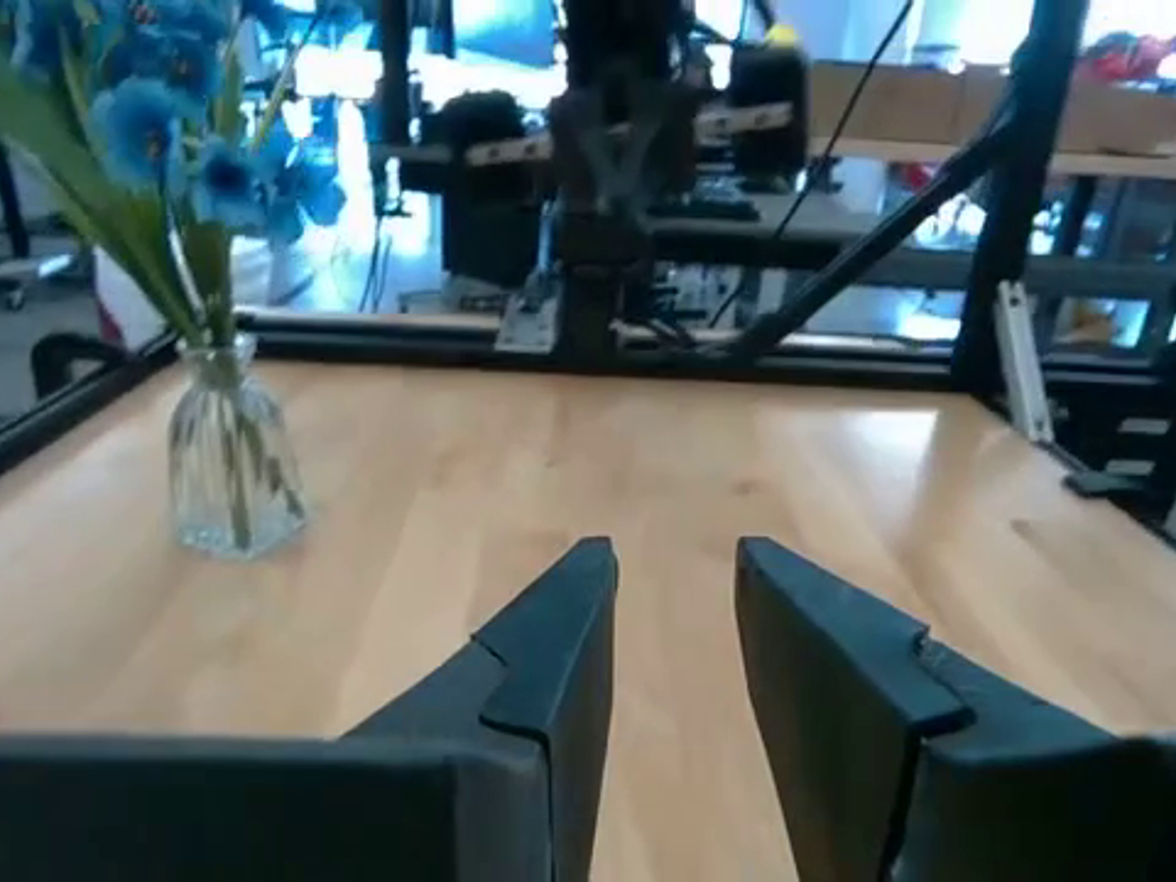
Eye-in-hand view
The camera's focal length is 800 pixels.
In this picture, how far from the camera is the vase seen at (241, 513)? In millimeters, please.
432 millimeters.
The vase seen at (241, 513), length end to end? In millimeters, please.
114 millimeters.
